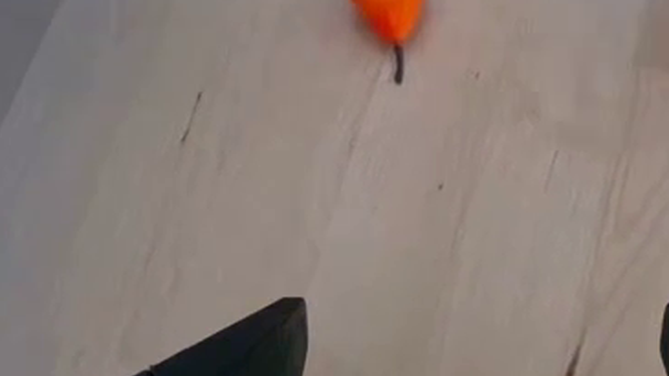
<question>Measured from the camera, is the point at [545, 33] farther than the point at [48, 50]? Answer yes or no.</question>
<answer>No</answer>
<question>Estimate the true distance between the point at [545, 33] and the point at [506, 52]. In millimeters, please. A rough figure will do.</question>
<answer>roughly 17 millimeters</answer>
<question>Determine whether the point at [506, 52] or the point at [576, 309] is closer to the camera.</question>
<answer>That's the point at [576, 309].</answer>
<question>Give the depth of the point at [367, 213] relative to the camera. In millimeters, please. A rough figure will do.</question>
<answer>The point at [367, 213] sits about 222 millimeters away.</answer>
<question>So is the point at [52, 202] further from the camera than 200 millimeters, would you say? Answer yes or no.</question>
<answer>Yes</answer>
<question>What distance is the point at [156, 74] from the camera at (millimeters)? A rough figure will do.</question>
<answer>255 millimeters from the camera.</answer>
